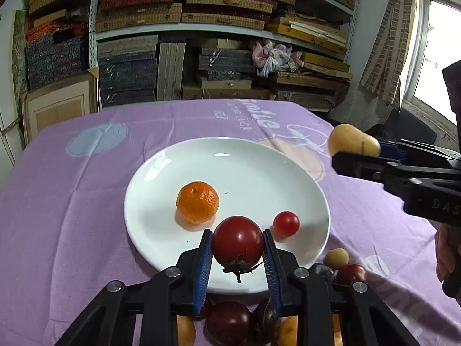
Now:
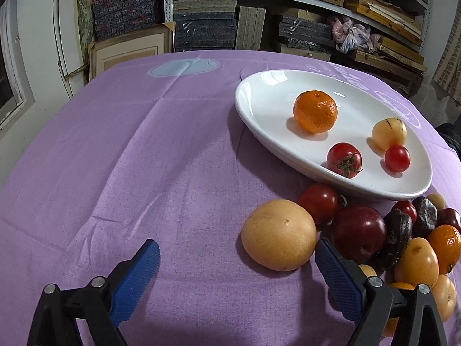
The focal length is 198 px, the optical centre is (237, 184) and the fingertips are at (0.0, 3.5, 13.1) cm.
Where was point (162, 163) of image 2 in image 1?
[84, 270]
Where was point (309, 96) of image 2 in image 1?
[186, 193]
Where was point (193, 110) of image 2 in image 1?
[100, 206]
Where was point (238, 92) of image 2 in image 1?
[126, 194]
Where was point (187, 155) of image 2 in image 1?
[100, 262]
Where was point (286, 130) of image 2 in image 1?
[175, 224]
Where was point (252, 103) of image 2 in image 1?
[139, 203]
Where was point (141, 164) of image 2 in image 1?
[70, 272]
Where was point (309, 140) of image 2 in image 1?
[195, 231]
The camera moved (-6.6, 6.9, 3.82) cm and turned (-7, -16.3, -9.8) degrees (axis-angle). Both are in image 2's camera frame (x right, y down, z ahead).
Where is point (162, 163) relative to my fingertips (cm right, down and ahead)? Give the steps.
In image 1: (84, 270)
Lens distortion: too large to triangulate
Depth by eye ≈ 17.5 cm
Right of the camera ≈ -7.1 cm
Down from the camera ≈ -1.9 cm
Offset = (right, down, depth) - fingertips = (-7.1, -1.9, 17.5) - (0.0, 3.5, 13.1) = (-7.1, -5.4, 4.4) cm
Between the fingers? no
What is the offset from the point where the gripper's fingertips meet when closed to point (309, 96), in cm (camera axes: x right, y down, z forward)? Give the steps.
In image 1: (186, 193)
Lens distortion: too large to triangulate
Depth by eye ≈ 18.1 cm
Right of the camera ≈ 7.4 cm
Down from the camera ≈ -9.0 cm
Offset = (right, down, depth) - fingertips = (7.4, -9.0, 18.1) - (0.0, 3.5, 13.1) = (7.4, -12.5, 5.0) cm
Between the fingers? no
